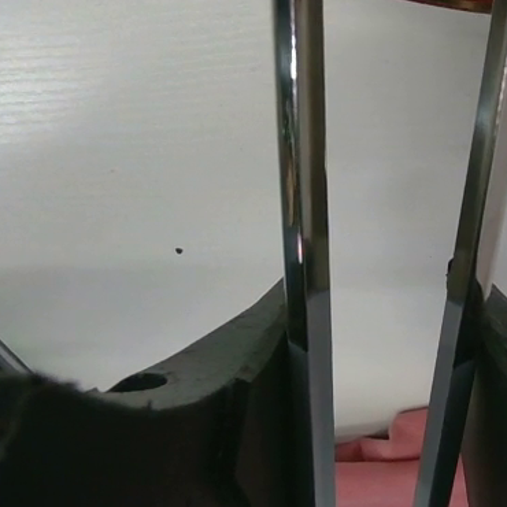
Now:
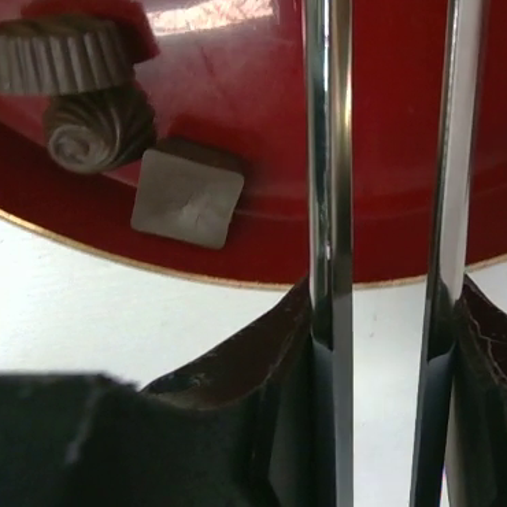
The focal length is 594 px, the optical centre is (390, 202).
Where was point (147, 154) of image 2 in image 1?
out of view
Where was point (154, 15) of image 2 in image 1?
out of view
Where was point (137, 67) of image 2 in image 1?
out of view
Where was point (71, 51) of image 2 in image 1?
out of view
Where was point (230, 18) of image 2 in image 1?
out of view
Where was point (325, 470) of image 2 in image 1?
on the gripper
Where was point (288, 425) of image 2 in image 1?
on the gripper
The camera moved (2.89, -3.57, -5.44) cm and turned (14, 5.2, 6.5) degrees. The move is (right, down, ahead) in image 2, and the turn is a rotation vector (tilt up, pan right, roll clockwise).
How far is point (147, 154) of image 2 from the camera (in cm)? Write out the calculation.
Same point in image 1: out of view, so can't triangulate
Depth by eye ≈ 16.0 cm
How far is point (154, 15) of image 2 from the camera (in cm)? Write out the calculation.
Same point in image 1: out of view, so can't triangulate
Depth by eye ≈ 15.7 cm
